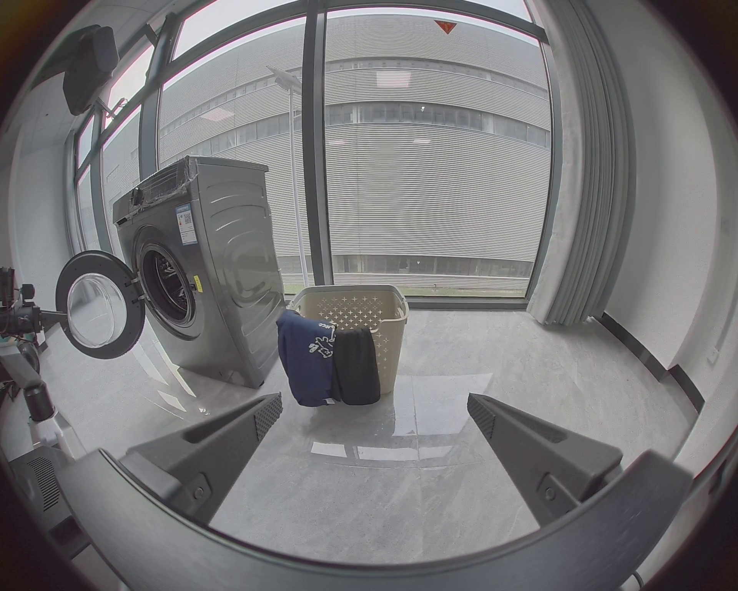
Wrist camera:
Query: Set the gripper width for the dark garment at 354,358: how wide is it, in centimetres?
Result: About 12.9 centimetres, judging by the image.
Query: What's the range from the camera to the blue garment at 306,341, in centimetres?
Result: Depth: 52.0 centimetres.
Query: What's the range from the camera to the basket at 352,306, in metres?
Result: Depth: 0.795 metres.
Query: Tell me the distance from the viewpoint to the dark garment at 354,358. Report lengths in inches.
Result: The depth is 22.0 inches.
